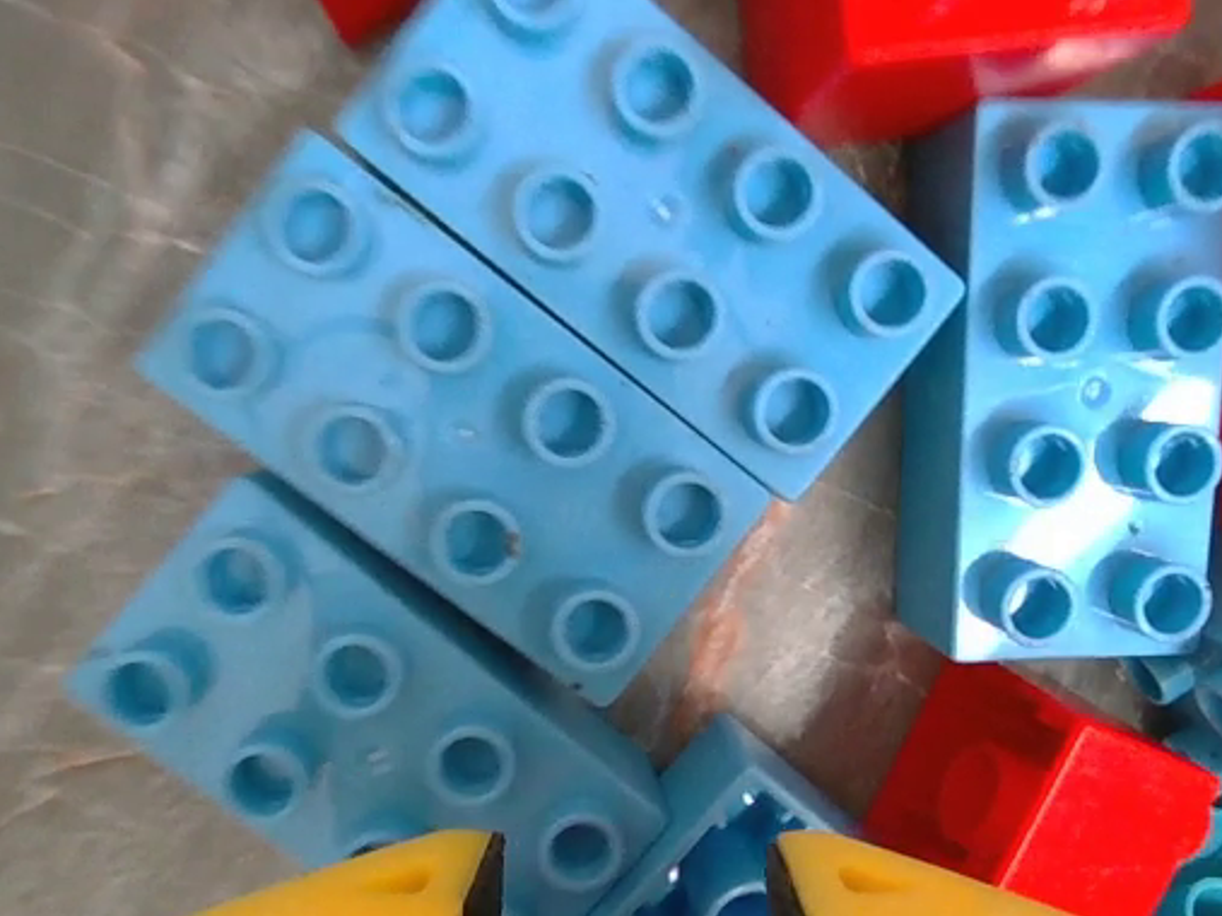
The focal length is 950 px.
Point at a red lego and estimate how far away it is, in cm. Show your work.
Pixel: (1013, 791)
Edge pixels: (906, 738), (1173, 872)
Span in pixels = √((1173 − 906)² + (872 − 738)²) = 299 px
Real span ≈ 3.6 cm
Distance = focal length × real span / span in pixels = 950 × 3.6 / 299 = 11.4 cm
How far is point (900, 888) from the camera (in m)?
0.076
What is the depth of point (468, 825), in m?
0.108
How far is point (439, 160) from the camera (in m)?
0.097
